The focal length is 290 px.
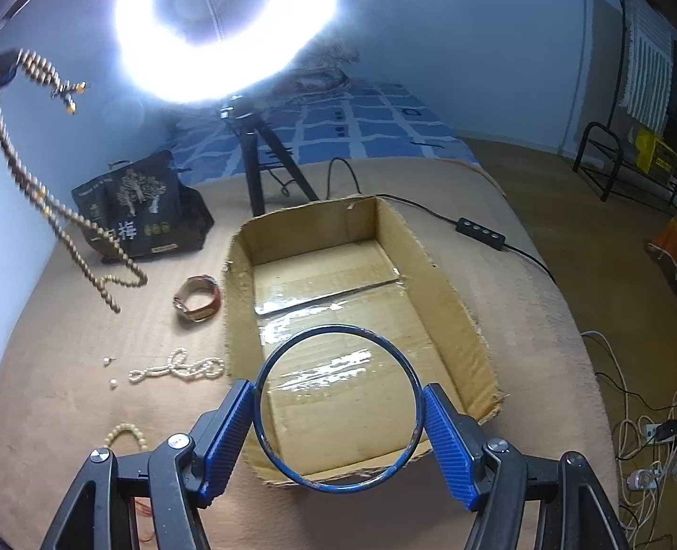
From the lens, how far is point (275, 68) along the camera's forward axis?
250 mm

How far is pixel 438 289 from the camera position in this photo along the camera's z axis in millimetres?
240

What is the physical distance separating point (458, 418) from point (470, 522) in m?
0.165

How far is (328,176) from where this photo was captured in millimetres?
488

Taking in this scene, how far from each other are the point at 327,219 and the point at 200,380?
8.63 inches

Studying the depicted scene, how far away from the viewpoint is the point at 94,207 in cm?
33.7

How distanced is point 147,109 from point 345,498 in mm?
1256

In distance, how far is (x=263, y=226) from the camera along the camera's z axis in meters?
0.310

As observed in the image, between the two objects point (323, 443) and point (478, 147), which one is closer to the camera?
point (323, 443)

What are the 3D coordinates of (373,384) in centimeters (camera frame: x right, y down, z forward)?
(3.0, 9.0, 22.8)

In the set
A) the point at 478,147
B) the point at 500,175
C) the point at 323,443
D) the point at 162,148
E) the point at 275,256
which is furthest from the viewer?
the point at 478,147

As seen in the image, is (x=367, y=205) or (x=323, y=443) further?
(x=367, y=205)

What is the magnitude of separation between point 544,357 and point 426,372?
136mm

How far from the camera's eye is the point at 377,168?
0.498 meters

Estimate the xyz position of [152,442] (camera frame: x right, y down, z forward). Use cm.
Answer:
(-17.7, 15.2, 20.0)

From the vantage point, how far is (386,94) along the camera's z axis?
1.021 metres

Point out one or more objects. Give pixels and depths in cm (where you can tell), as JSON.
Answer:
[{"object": "pearl necklace", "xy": [181, 367]}, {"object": "small bead bracelet", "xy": [126, 435]}, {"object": "black tripod", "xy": [260, 163]}, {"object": "dark blue bangle", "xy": [265, 445]}, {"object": "open cardboard box", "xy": [465, 319], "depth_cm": 20.6}, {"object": "black snack bag", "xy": [142, 210], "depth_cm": 34.6}]

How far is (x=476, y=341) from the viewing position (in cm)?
19.2
